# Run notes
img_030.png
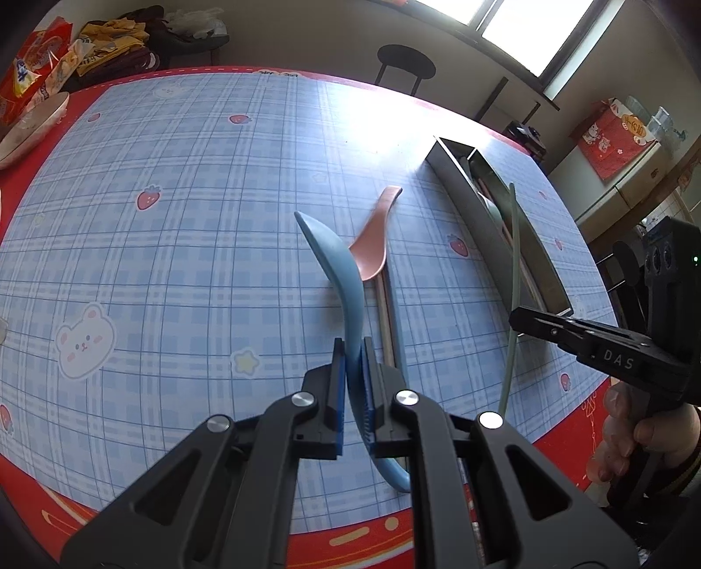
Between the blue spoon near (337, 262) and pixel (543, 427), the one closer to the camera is the blue spoon near (337, 262).
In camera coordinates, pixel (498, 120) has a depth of 126.0 centimetres.
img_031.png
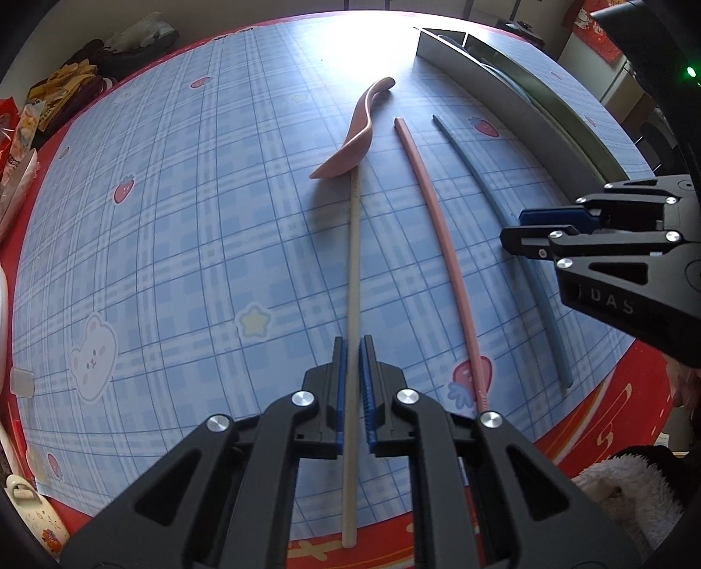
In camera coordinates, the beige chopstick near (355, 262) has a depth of 14.6 centimetres.
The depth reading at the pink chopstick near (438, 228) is 15.3 centimetres.
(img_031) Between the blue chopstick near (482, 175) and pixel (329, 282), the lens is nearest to pixel (329, 282).
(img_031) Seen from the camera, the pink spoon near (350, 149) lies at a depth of 14.5 centimetres.
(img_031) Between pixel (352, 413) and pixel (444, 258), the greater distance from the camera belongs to pixel (444, 258).
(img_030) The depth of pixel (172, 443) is 12.2 centimetres.
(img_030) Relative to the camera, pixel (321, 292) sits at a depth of 20.7 centimetres.
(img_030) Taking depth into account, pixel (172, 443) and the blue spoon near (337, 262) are 15.7 centimetres apart.
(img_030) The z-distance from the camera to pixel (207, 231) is 19.9 centimetres.
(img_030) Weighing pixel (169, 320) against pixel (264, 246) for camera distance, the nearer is pixel (169, 320).
